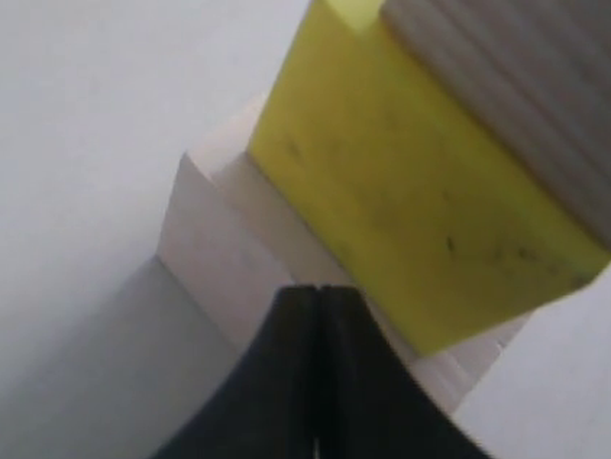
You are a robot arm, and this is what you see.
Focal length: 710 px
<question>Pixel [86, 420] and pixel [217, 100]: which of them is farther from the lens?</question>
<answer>pixel [217, 100]</answer>
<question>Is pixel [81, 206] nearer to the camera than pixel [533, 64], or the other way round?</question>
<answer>pixel [533, 64]</answer>
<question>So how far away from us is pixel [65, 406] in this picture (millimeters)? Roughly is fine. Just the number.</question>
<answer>211</answer>
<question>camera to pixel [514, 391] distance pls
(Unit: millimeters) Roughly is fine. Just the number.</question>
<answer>248</answer>
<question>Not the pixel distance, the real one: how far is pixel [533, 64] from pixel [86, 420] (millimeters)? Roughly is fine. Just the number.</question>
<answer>168</answer>
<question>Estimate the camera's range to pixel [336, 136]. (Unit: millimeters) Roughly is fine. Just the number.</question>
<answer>127</answer>
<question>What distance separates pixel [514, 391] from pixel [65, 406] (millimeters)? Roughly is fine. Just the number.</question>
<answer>143</answer>
